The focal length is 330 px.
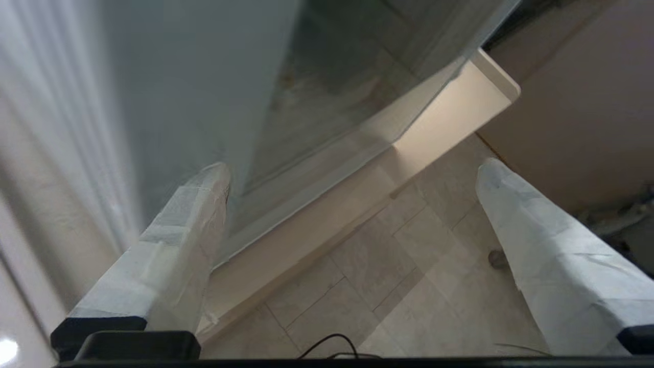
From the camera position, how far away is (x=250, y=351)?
1109 millimetres

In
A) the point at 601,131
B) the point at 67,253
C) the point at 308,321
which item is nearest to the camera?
the point at 67,253

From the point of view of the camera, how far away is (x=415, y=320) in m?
1.432

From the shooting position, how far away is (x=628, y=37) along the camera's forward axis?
1443 millimetres

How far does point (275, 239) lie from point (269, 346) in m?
0.924

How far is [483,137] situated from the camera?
2082 millimetres

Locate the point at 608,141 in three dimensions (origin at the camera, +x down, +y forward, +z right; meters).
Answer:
(-0.225, 1.646, 1.397)

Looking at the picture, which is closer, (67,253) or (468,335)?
(67,253)

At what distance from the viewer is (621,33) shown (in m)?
1.452

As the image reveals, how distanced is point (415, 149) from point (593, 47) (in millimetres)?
1593

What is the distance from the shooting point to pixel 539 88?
1.775 metres

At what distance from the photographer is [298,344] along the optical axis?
46.87 inches

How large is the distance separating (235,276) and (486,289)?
65.55 inches

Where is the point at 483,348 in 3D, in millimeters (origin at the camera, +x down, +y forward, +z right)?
(732, 1499, 707)

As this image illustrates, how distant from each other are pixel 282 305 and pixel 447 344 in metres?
0.766

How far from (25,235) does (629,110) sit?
6.948ft

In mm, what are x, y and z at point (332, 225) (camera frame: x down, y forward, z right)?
(47, 415, 5)

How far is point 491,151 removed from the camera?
2.125 m

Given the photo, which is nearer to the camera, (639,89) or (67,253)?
(67,253)

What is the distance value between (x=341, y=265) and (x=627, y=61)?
1.559 m

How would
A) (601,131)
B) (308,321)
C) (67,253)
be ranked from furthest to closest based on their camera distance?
(601,131) > (308,321) > (67,253)

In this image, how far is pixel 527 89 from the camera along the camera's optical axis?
180.1cm

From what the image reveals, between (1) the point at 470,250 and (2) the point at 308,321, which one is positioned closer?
(2) the point at 308,321
